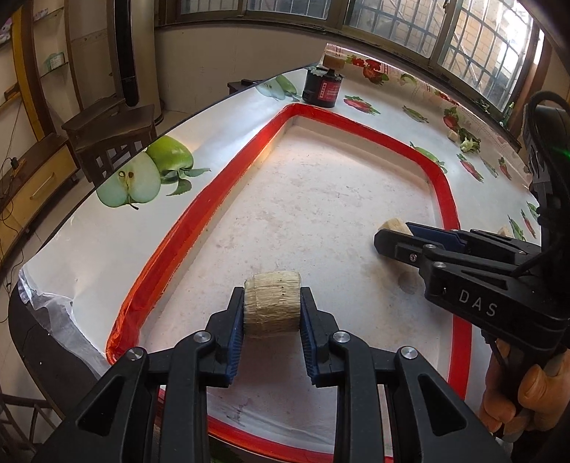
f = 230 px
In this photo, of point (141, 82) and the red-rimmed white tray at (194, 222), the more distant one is point (141, 82).
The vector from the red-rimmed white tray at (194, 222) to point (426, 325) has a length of 7 in.
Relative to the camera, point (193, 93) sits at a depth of 59 in.
